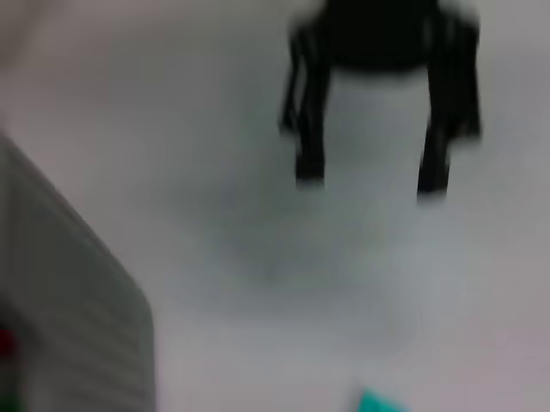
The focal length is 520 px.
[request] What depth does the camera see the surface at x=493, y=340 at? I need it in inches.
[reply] The camera is 11.5 inches from the surface at x=493, y=340.
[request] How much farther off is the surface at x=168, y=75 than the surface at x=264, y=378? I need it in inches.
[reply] Depth difference is 2.9 inches.
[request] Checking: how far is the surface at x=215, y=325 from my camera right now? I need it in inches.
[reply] Estimated at 12.2 inches.
